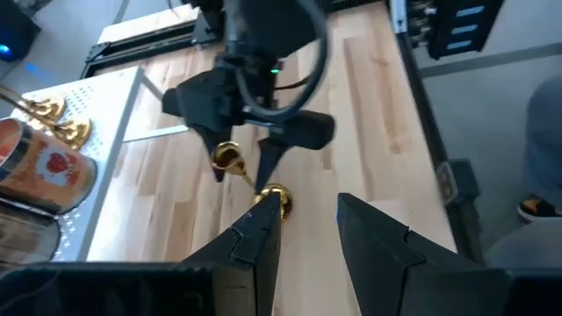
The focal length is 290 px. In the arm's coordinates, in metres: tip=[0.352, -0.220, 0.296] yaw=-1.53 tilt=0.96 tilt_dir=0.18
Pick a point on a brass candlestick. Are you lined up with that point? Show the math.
Brass candlestick: pixel (226, 158)
Spot straight below the gripper: (339, 306)
Error right in the picture ≈ -0.101 m
Error up in the picture ≈ 0.132 m
Picture right, in the arm's axes = (cos(yaw), sin(yaw)) = (cos(-1.53), sin(-1.53)) = (0.041, -0.999)
Picture up, in the arm's axes = (-sin(yaw), cos(yaw)) = (0.999, 0.041)
Move = error right × picture right + error up × picture up = -0.101 × (0.041, -0.999) + 0.132 × (0.999, 0.041) = (0.128, 0.106) m
New position = tip + move = (0.352, -0.220) + (0.128, 0.106) = (0.480, -0.114) m
Distance to move = √(0.128² + 0.106²) = 0.166 m
Lined up (within 0.02 m)? 0.166 ≥ 0.02, so no
